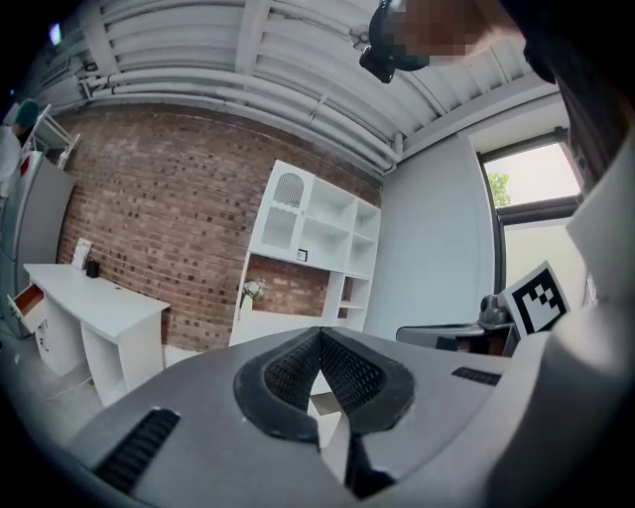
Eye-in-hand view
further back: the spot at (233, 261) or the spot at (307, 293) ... The spot at (307, 293)
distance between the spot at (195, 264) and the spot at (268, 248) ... 606 millimeters
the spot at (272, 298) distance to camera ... 1140 millimeters
